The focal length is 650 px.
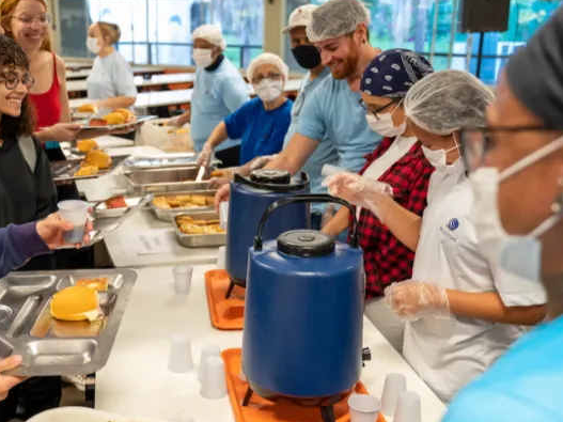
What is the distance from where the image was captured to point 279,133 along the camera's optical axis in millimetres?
3684

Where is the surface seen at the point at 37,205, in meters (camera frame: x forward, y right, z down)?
(2.35, -0.90, -0.02)

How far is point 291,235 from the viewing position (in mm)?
1425

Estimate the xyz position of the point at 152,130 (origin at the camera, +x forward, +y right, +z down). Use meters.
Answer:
(4.85, -0.98, -0.60)

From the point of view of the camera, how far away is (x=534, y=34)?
68 cm

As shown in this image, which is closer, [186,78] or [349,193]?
[349,193]

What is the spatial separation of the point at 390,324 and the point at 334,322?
87 centimetres

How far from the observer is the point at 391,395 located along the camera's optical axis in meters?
1.54

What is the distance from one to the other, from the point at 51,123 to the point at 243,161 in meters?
1.13

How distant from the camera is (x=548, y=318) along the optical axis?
74 centimetres

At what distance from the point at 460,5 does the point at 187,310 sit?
2.66m

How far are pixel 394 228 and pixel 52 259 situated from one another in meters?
1.39

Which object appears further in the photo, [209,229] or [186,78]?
[186,78]

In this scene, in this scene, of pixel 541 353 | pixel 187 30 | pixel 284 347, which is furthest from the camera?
pixel 187 30

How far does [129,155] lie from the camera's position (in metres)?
4.39

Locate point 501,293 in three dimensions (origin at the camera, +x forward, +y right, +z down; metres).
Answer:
(1.62, 0.53, 0.20)

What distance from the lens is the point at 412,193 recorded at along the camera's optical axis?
6.90 ft

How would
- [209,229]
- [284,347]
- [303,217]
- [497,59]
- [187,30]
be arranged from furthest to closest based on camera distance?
[187,30], [497,59], [209,229], [303,217], [284,347]

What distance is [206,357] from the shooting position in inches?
65.5

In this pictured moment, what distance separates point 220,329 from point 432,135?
0.84 meters

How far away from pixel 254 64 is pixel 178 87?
5.12 meters

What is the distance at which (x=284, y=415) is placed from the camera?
1.48 m

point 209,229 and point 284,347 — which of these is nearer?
point 284,347
